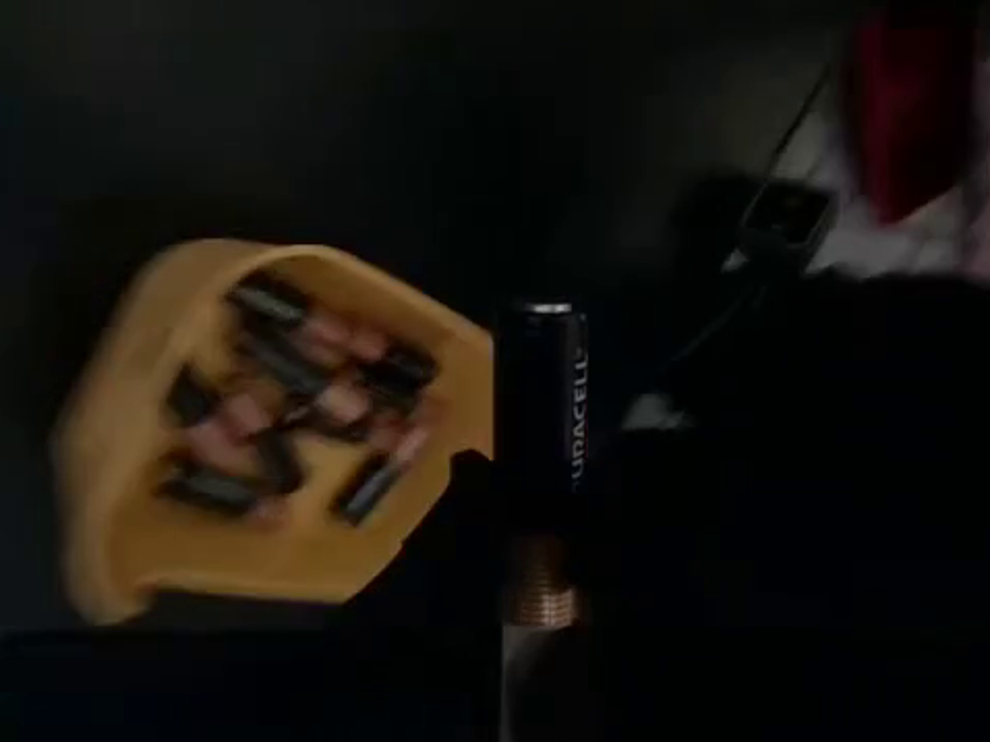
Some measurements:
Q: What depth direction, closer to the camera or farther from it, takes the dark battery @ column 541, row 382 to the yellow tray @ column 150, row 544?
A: farther
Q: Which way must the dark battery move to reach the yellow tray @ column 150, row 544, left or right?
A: left
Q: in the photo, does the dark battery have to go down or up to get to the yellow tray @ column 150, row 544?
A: down
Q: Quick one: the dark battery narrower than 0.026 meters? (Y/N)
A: Y
